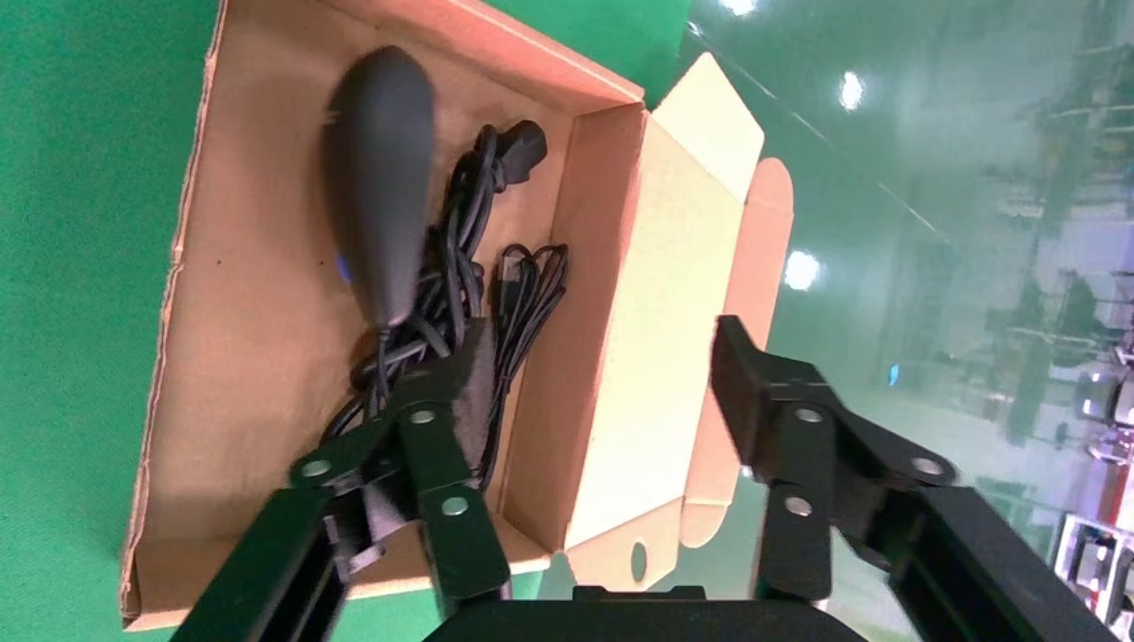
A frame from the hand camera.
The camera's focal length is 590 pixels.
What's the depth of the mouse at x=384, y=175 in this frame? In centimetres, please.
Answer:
Somewhere near 22.6 centimetres.
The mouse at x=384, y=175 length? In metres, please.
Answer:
I'd put the mouse at x=384, y=175 at 0.111 metres.
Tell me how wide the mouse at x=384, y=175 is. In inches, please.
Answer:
The mouse at x=384, y=175: about 1.6 inches.
